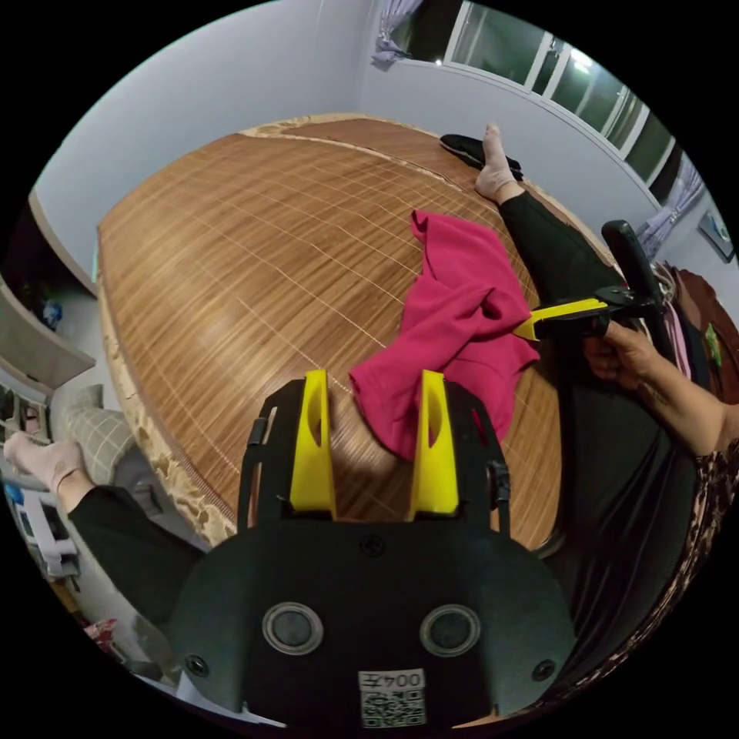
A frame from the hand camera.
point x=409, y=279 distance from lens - 14 in
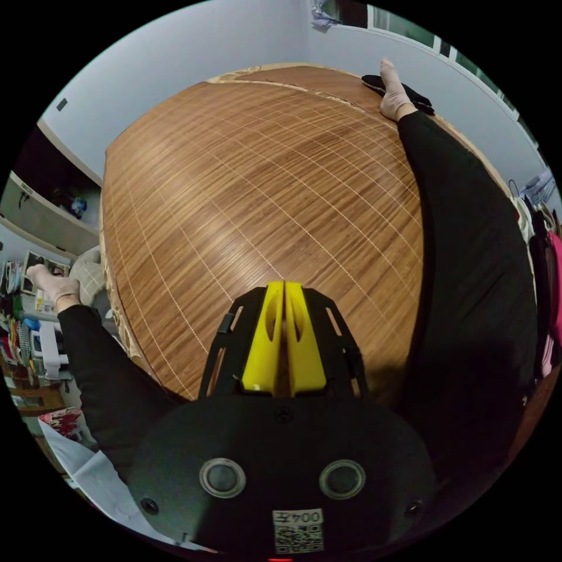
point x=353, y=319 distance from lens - 9 in
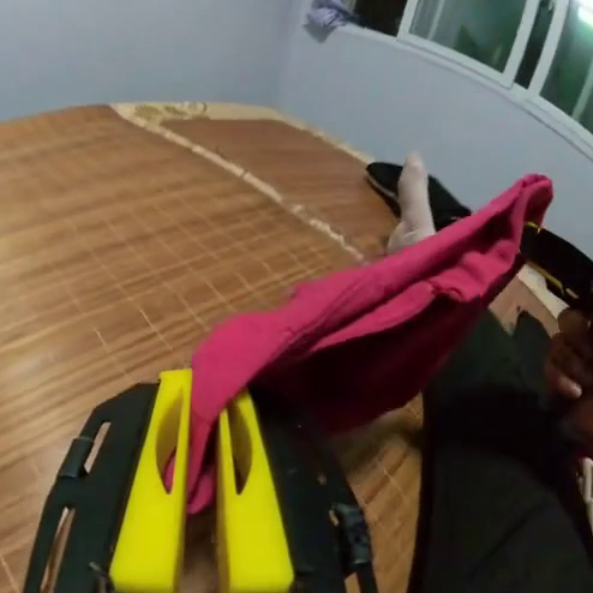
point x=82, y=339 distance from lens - 17 in
